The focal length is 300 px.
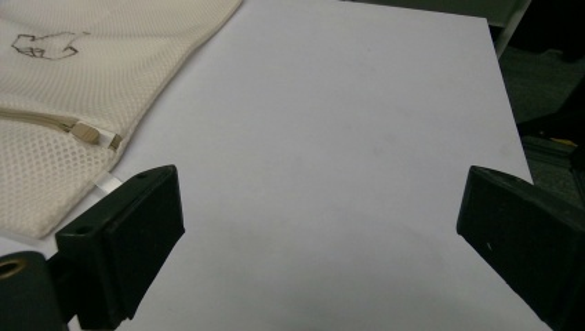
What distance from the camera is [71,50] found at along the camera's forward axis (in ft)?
0.94

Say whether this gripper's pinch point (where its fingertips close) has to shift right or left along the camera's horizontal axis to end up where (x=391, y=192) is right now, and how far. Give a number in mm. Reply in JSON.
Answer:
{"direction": "right", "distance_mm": 54}

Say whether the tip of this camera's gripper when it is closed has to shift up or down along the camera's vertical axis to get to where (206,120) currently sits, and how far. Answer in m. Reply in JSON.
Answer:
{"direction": "up", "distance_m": 0.041}

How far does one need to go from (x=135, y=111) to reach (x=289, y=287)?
0.17 meters

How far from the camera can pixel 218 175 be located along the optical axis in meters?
0.20

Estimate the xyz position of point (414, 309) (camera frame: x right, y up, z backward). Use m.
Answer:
(0.059, -0.070, -0.144)

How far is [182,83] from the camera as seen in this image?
26.0 centimetres

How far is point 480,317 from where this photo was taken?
14.3cm

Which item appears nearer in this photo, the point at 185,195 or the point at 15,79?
the point at 185,195

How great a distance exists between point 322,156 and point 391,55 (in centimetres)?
15.8

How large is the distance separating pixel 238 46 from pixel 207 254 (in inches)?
8.74

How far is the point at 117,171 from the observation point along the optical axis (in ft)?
0.64

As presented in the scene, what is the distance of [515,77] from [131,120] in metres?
1.50

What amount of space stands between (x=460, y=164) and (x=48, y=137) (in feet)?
0.91

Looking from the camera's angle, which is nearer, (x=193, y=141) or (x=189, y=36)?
(x=193, y=141)

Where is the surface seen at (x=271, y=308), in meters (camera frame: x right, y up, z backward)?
(-0.010, -0.069, -0.144)

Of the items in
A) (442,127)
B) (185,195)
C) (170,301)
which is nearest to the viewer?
(170,301)

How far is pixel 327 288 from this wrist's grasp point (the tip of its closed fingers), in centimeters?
6.8

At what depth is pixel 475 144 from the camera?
22.0 cm

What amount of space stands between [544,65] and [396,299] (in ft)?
5.44

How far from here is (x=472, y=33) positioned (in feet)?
1.11

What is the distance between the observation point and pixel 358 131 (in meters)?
0.23

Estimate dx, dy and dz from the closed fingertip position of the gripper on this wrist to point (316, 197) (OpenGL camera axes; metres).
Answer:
(0.006, -0.014, -0.074)

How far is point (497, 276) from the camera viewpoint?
15.5 cm

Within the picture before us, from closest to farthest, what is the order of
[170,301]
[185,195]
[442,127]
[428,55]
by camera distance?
1. [170,301]
2. [185,195]
3. [442,127]
4. [428,55]

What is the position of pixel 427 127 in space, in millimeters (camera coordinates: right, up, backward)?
(104, 29, -231)
